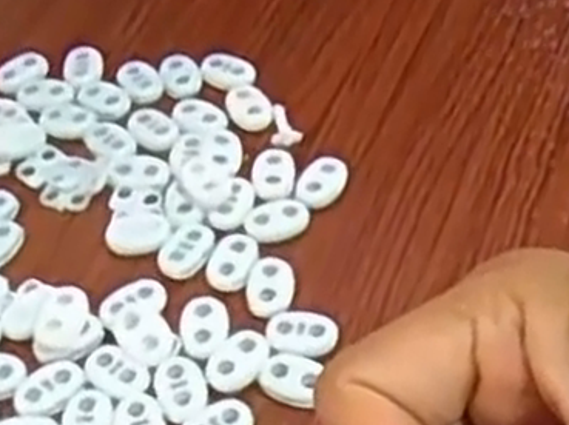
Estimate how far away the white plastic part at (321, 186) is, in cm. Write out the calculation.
Edges: (322, 156), (322, 209)
Real size ≈ 1.9 cm
Size in the image = 209 − 156 = 53 px
Focal length ≈ 1160 px
Distance from the camera = focal length × real size / size in the image = 1160 × 1.9 / 53 = 41.6 cm
